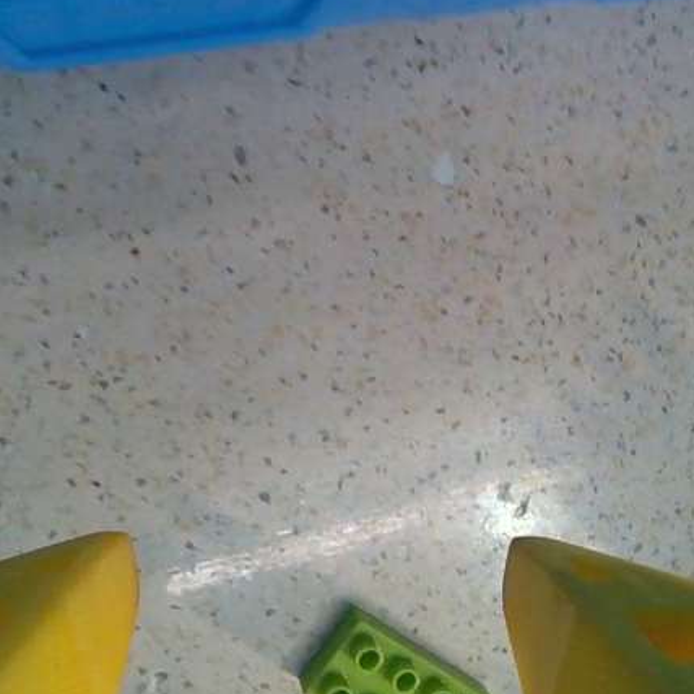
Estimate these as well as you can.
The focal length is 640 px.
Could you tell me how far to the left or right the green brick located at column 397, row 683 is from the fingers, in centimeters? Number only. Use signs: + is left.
-2.6
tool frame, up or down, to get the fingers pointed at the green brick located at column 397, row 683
down
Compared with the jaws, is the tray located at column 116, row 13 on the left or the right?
left
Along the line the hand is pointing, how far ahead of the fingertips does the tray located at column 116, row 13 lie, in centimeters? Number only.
8.5
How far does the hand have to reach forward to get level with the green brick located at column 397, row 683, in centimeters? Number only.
6.7
